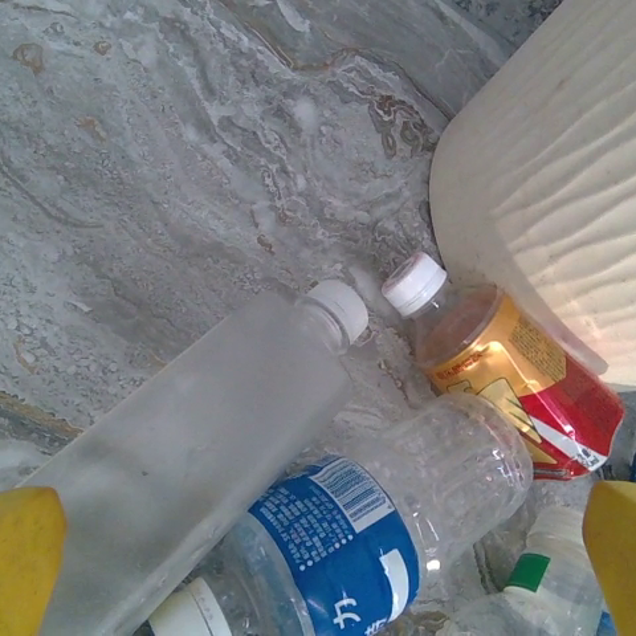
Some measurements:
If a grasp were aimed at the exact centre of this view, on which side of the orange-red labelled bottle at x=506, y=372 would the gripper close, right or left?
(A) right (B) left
B
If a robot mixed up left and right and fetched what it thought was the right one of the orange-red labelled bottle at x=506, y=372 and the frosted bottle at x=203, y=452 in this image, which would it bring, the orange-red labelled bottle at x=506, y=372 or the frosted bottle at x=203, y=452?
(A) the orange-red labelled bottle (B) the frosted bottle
B
